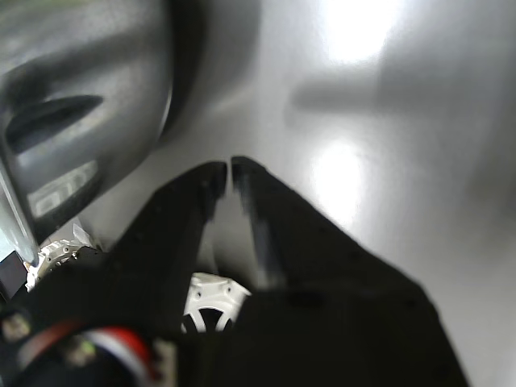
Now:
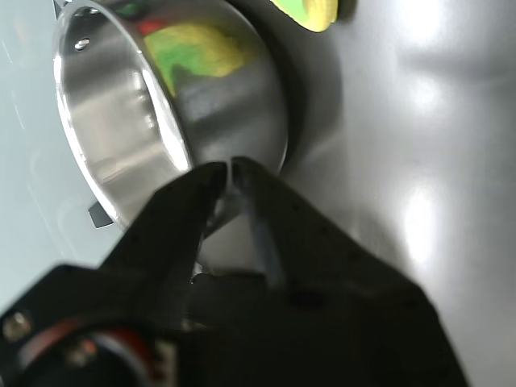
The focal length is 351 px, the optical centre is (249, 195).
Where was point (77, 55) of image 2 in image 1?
out of view
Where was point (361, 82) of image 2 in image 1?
[290, 15]
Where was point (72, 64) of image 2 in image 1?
out of view
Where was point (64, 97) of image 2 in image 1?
out of view
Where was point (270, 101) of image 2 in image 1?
[149, 37]
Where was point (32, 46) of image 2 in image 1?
out of view
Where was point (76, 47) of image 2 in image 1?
out of view
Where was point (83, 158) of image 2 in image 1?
out of view
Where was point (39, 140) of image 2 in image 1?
out of view
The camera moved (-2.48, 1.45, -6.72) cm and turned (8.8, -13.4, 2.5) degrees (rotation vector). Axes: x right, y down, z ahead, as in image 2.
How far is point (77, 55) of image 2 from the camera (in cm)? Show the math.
In image 1: out of view, so can't triangulate
Depth ≈ 25.9 cm
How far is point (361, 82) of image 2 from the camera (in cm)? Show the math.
In image 1: (290, 15)
Lens distortion: too large to triangulate
Depth ≈ 18.7 cm
